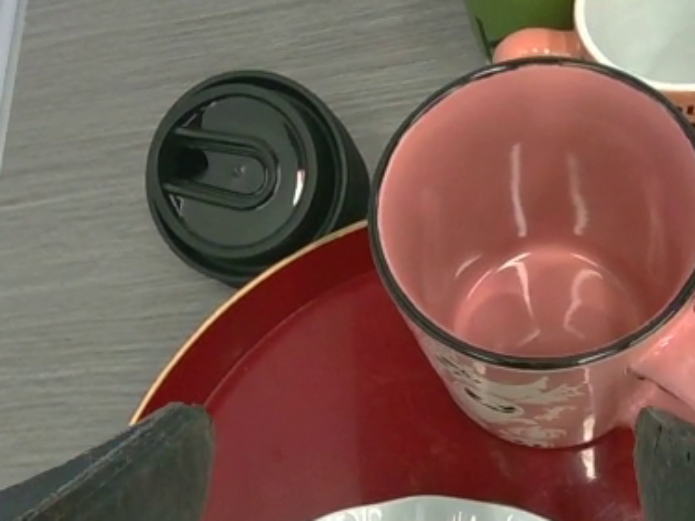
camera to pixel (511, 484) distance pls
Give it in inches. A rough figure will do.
about 10 inches
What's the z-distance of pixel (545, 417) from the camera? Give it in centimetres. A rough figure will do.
about 20 centimetres
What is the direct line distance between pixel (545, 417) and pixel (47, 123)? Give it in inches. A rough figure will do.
about 12 inches
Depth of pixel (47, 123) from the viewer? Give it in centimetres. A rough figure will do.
about 40 centimetres
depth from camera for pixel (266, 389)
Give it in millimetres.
about 300 millimetres
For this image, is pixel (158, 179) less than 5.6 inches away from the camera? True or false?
false
